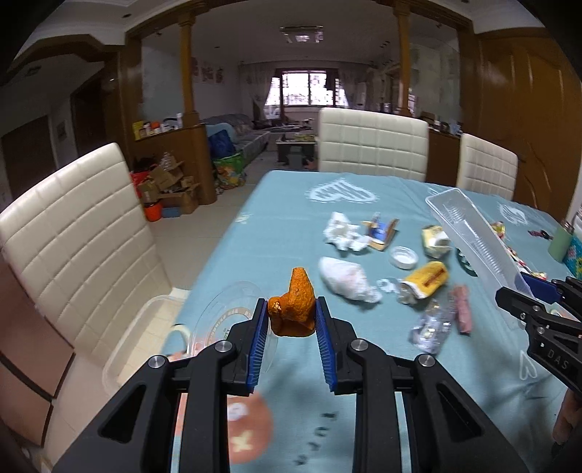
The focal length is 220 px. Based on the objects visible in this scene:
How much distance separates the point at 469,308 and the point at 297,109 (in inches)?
236.16

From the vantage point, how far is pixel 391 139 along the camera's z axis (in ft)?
2.108

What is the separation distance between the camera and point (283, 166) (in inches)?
125.90

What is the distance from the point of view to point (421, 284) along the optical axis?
0.737ft

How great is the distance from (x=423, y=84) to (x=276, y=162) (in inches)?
98.45

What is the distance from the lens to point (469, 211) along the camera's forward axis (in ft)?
0.615

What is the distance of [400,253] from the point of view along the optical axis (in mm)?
306

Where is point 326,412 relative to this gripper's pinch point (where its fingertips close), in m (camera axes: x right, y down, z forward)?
(0.029, 0.101, 0.015)

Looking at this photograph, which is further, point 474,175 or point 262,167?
point 262,167

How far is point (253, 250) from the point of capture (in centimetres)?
32.7

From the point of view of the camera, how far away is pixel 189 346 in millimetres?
197

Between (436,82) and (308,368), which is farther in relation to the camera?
(436,82)

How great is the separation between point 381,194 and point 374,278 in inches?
11.69

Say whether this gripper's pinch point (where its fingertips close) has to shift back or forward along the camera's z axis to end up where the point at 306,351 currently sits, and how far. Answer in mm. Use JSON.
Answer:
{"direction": "forward", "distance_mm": 66}

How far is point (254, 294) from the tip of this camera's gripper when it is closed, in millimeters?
135

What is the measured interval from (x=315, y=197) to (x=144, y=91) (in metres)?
2.659

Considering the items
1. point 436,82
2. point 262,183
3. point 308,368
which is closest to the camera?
point 308,368

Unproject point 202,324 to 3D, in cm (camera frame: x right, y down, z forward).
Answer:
(-9.7, 8.5, 22.2)

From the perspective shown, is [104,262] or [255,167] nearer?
[104,262]

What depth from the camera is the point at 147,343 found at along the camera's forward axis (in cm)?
49.4

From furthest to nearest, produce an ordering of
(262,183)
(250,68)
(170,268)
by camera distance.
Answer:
1. (250,68)
2. (170,268)
3. (262,183)

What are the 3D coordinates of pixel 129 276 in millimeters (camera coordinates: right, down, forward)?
(-430, 79, 478)

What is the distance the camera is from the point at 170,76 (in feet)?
5.630

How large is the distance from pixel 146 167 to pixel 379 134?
2.241 m

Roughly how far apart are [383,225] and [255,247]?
227 mm

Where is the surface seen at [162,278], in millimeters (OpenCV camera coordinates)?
(-403, 99, 611)

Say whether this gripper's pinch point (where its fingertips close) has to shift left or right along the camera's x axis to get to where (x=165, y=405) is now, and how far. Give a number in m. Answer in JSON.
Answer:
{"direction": "left", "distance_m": 0.040}
